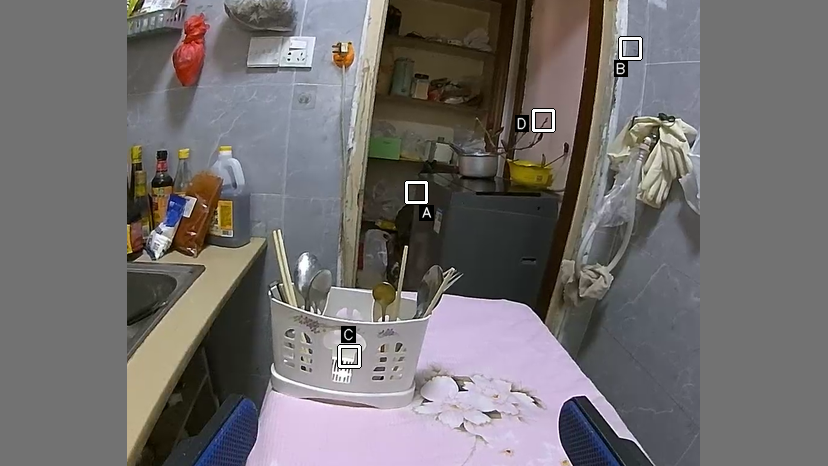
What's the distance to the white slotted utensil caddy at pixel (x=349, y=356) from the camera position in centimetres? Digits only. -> 39.7
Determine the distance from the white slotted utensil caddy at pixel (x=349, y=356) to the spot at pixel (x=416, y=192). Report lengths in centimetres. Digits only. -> 148.5
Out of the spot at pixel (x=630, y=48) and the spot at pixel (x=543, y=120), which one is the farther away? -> spot at pixel (x=543, y=120)
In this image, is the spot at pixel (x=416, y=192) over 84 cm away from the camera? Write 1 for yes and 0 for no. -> 1
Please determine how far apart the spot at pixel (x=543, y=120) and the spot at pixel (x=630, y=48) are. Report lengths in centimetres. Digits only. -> 81.3
